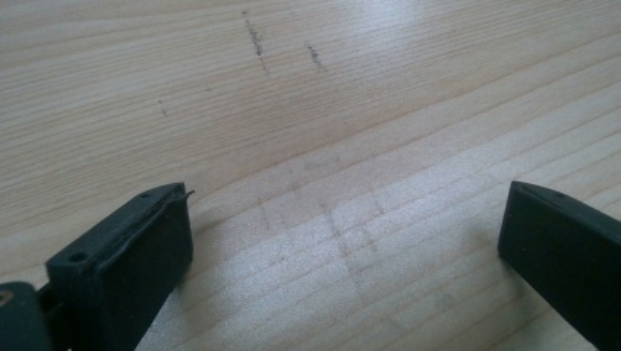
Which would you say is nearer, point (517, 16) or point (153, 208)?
point (153, 208)

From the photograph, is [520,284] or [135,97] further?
[135,97]

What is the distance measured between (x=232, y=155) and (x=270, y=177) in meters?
0.016

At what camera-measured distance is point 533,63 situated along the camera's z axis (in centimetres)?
13.2

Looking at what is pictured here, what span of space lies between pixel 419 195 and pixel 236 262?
63 millimetres

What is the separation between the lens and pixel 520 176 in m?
0.110

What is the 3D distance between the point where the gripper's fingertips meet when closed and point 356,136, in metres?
0.023

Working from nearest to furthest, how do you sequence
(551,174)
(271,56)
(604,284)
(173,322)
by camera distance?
1. (604,284)
2. (173,322)
3. (551,174)
4. (271,56)

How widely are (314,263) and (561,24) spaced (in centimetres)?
15.4

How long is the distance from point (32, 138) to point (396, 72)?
14.1 centimetres

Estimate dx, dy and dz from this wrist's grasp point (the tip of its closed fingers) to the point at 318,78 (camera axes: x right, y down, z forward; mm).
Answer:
(-7, -47, 15)

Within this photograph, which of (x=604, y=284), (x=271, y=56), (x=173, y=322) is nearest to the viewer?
(x=604, y=284)

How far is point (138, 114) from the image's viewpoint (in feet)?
0.396

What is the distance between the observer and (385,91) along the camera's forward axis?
0.125 meters

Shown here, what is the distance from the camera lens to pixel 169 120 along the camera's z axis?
0.119 m

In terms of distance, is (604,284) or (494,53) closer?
(604,284)

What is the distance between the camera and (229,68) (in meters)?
0.131

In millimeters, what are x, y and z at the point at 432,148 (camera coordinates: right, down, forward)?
(44, -10, 114)

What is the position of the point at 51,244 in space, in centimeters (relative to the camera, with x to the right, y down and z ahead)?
(-8.2, 2.2, 10.0)

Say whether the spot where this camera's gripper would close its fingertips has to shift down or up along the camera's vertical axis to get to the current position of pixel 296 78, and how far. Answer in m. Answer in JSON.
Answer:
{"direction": "up", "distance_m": 0.047}

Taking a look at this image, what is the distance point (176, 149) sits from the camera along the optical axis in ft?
0.374

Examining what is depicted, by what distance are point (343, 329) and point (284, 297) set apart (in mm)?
19

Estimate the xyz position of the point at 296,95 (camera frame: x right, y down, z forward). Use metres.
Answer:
(-0.006, -0.031, 0.124)

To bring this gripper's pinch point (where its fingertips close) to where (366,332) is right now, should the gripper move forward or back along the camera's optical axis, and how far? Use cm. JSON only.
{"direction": "back", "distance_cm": 2.6}

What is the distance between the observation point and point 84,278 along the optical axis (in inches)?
2.00

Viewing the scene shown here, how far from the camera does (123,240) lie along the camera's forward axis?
6.0 cm

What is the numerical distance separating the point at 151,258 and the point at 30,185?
0.254ft
